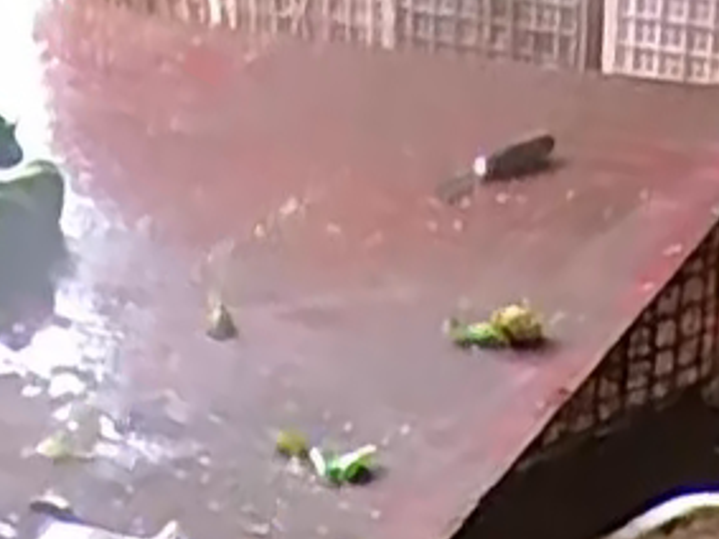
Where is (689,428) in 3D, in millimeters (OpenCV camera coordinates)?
(355, 170, 1643)

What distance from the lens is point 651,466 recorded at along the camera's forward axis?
65.38 inches

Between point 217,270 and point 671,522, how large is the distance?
458mm

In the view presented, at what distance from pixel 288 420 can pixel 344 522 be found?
127 millimetres

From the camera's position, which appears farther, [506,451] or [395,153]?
[395,153]

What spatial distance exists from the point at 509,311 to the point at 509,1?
46.48 inches

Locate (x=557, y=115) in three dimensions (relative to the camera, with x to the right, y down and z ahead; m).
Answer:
(0.209, -0.162, 1.635)

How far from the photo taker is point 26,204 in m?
1.283

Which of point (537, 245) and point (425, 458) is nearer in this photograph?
point (425, 458)

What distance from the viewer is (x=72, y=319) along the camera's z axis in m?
1.203

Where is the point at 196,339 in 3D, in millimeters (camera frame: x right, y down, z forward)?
(-122, 53, 1189)

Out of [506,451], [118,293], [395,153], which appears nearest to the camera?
[506,451]

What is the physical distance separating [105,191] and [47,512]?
64.8 centimetres

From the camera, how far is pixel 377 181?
147.1cm

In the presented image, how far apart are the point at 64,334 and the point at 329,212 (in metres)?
0.343

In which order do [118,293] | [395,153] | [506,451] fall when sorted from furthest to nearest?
[395,153] > [118,293] > [506,451]

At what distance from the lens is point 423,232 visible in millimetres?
1372

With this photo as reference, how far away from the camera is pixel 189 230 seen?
1.505 metres

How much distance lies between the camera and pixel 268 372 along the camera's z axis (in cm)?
114.6

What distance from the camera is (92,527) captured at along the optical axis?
2.996 ft

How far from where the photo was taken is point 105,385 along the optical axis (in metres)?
1.108

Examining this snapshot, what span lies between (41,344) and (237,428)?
0.644 ft
